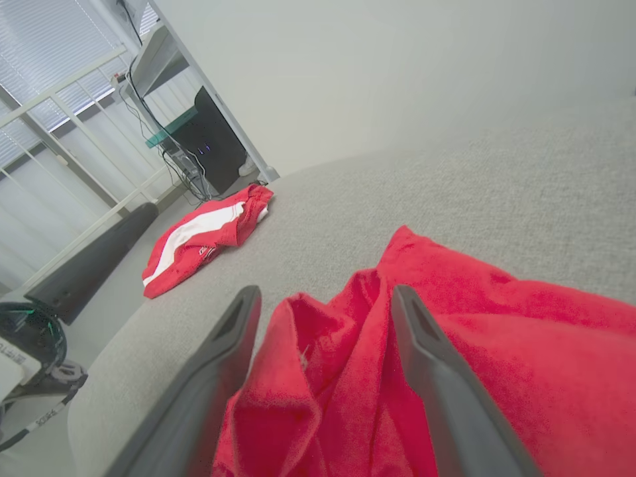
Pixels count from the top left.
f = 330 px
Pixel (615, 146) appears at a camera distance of 22.3 centimetres.
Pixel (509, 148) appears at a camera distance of 26.2 centimetres.
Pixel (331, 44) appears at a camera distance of 62.6 centimetres.
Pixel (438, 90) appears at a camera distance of 65.3 centimetres.
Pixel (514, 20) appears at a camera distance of 51.2 centimetres.
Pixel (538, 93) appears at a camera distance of 55.7 centimetres.
